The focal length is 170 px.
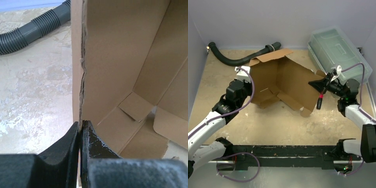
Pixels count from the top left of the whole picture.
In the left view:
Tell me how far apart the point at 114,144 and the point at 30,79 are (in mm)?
241

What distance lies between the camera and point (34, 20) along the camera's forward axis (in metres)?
0.41

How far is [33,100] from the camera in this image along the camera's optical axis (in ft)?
1.21

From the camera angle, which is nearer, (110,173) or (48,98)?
(110,173)

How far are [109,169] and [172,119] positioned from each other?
0.31m

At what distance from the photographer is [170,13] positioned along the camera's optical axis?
215 millimetres

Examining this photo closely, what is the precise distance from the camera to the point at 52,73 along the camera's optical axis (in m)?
0.40

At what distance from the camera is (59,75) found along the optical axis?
0.40 m

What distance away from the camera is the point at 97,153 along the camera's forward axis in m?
0.08

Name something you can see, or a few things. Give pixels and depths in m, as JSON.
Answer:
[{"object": "paper box", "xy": [174, 70], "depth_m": 0.257}]

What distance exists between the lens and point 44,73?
1.308ft

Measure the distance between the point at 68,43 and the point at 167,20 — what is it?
27.3 centimetres

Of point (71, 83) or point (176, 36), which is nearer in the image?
point (176, 36)

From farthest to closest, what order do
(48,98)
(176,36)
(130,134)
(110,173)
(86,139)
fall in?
1. (48,98)
2. (130,134)
3. (176,36)
4. (86,139)
5. (110,173)

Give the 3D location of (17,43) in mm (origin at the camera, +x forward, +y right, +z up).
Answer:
(400, -183, 119)

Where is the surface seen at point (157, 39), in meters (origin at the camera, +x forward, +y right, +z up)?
(0.243, 0.091, 0.078)

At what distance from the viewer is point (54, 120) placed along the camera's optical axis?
1.153 feet

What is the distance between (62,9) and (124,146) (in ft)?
1.19
